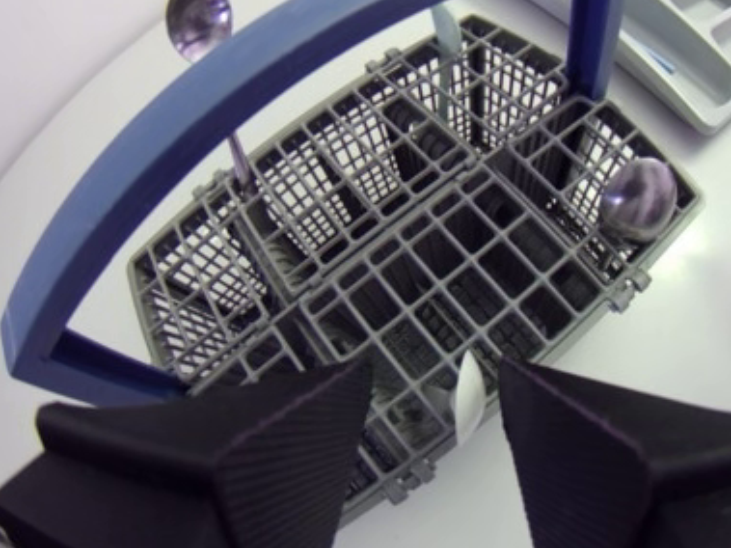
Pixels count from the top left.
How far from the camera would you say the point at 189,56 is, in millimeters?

About 154 mm

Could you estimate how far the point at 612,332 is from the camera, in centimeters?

About 23.7 cm

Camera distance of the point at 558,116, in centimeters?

About 16.0 cm

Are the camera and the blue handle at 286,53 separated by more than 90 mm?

Nope

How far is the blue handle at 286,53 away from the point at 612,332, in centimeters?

About 24.7 cm

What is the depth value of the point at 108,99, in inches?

About 17.3 in

